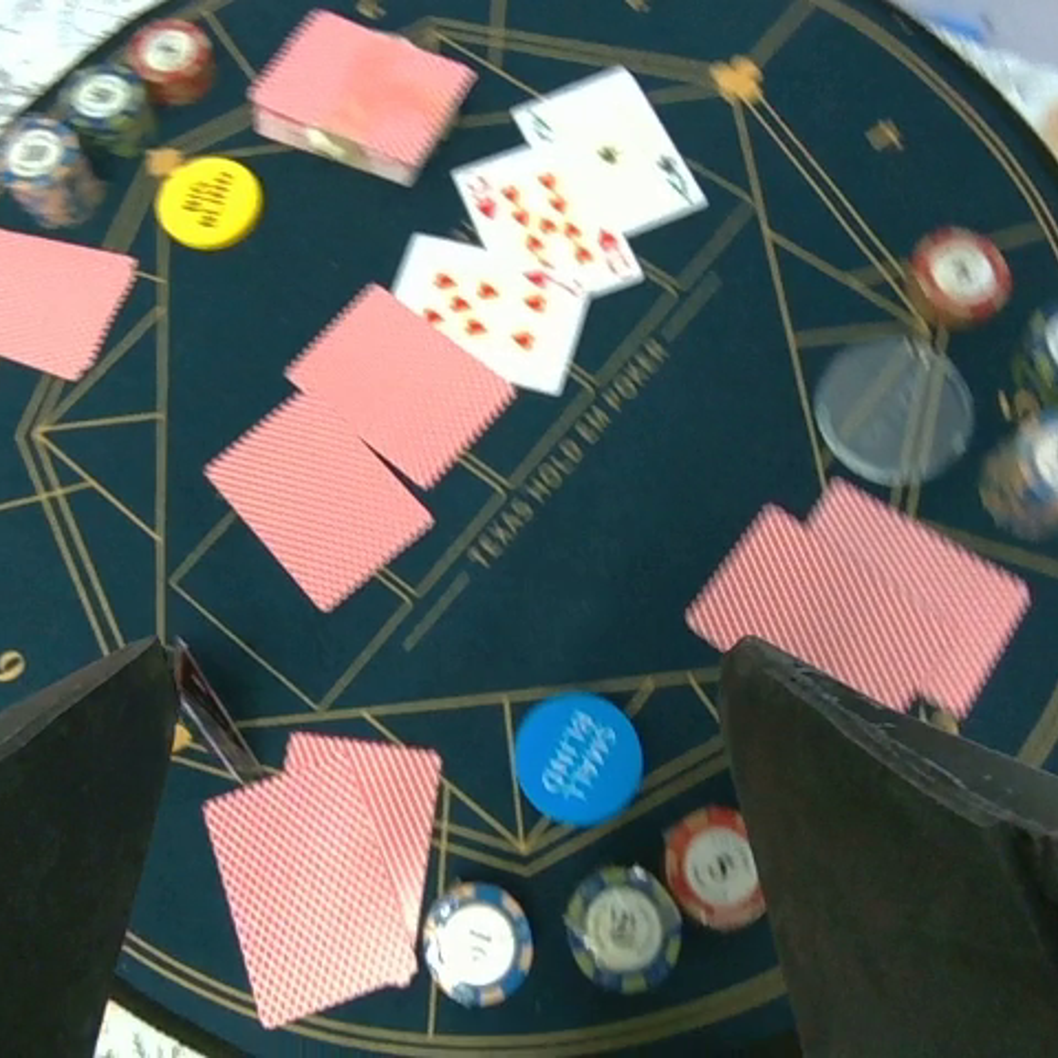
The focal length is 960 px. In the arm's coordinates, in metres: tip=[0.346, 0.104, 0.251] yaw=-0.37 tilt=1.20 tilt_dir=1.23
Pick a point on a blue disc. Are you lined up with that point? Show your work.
Blue disc: pixel (574, 748)
Going straight down, the gripper lands at: (508, 779)
Error right in the picture ≈ 0.026 m
Error up in the picture ≈ 0.011 m
Picture right, in the arm's axes = (cos(yaw), sin(yaw)) = (cos(-0.37), sin(-0.37)) = (0.932, -0.362)
Picture up, in the arm's axes = (-sin(yaw), cos(yaw)) = (0.362, 0.932)
Move = error right × picture right + error up × picture up = 0.026 × (0.932, -0.362) + 0.011 × (0.362, 0.932) = (0.028, 0.001) m
Goal = tip + move = (0.346, 0.104) + (0.028, 0.001) = (0.374, 0.105) m
Length of the move = √(0.028² + 0.001²) = 0.028 m
Lined up (within 0.02 m)? 0.028 ≥ 0.02, so no
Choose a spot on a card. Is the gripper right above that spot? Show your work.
Card: pixel (527, 199)
Going straight down, the gripper lands at: (508, 779)
Error right in the picture ≈ 0.015 m
Error up in the picture ≈ 0.273 m
Picture right, in the arm's axes = (cos(yaw), sin(yaw)) = (cos(-0.37), sin(-0.37)) = (0.932, -0.362)
Picture up, in the arm's axes = (-sin(yaw), cos(yaw)) = (0.362, 0.932)
Move = error right × picture right + error up × picture up = 0.015 × (0.932, -0.362) + 0.273 × (0.362, 0.932) = (0.113, 0.249) m
Goal = tip + move = (0.346, 0.104) + (0.113, 0.249) = (0.459, 0.353) m
Length of the move = √(0.113² + 0.249²) = 0.273 m
Lined up (within 0.02 m)? 0.273 ≥ 0.02, so no
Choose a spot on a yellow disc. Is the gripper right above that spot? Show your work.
Yellow disc: pixel (210, 197)
Going straight down, the gripper lands at: (508, 779)
Error right in the picture ≈ -0.141 m
Error up in the picture ≈ 0.281 m
Picture right, in the arm's axes = (cos(yaw), sin(yaw)) = (cos(-0.37), sin(-0.37)) = (0.932, -0.362)
Picture up, in the arm's axes = (-sin(yaw), cos(yaw)) = (0.362, 0.932)
Move = error right × picture right + error up × picture up = -0.141 × (0.932, -0.362) + 0.281 × (0.362, 0.932) = (-0.030, 0.313) m
Goal = tip + move = (0.346, 0.104) + (-0.030, 0.313) = (0.316, 0.417) m
Length of the move = √((-0.030)² + 0.313²) = 0.314 m
Lined up (within 0.02 m)? 0.314 ≥ 0.02, so no
